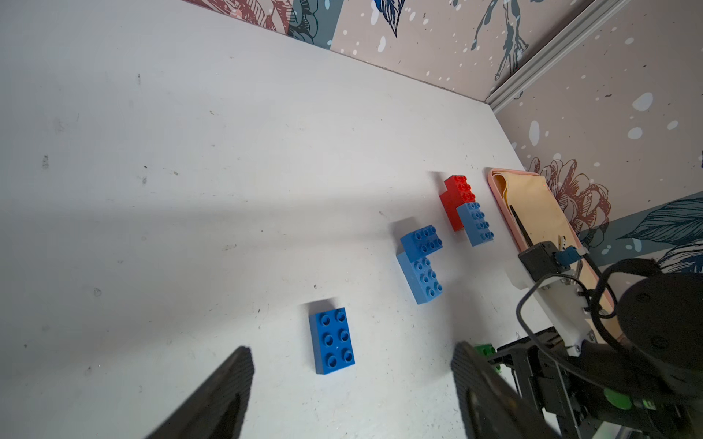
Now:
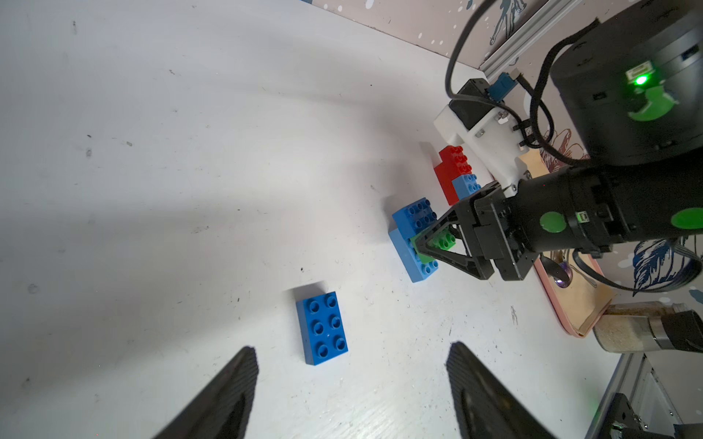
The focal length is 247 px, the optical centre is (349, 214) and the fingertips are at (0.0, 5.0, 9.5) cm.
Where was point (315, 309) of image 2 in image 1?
[326, 322]
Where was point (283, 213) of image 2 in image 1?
[300, 234]
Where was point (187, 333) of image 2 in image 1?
[215, 338]
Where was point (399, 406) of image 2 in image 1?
[402, 423]
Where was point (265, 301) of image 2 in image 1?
[282, 313]
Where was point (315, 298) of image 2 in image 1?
[327, 312]
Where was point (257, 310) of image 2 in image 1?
[275, 321]
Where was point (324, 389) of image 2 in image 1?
[332, 399]
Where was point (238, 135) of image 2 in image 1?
[264, 165]
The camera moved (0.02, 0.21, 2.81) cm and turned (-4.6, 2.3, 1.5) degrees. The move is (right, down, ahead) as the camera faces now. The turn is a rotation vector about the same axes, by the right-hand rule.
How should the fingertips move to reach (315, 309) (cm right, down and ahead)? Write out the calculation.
In image 1: (326, 322)
Lens distortion: small
Corrected for the turn = (326, 322) rotated by (4.6, -2.3, -1.5) degrees = (319, 300)
Disparity in y = 300 - 309 = -9 px, too small to triangulate
Depth by eye ≈ 20.9 cm
Right of the camera ≈ -2.9 cm
Down from the camera ≈ 7.5 cm
From the fingertips = (right, down, depth) - fingertips = (-2.9, 7.5, 20.9) - (0.0, 5.0, 9.5) = (-2.9, 2.5, 11.4) cm
Would closing now pinch that exact spot? no
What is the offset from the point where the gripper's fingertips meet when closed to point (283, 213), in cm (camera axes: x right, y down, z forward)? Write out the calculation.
In image 1: (300, 234)
Lens distortion: small
Corrected for the turn = (300, 234) rotated by (4.6, -2.3, -1.5) degrees = (290, 216)
Disparity in x = 290 - 283 = 7 px, too small to triangulate
Depth by eye ≈ 24.5 cm
Right of the camera = (x - centre x) * depth / focal length = (283 - 349) * 24.5 / 247 = -6.5 cm
Down from the camera = (y - centre y) * depth / focal length = (213 - 214) * 24.5 / 247 = -0.1 cm
From the fingertips = (right, down, depth) - fingertips = (-6.5, -0.1, 24.5) - (0.0, 5.0, 9.5) = (-6.5, -5.1, 15.0) cm
Would closing now pinch that exact spot? no
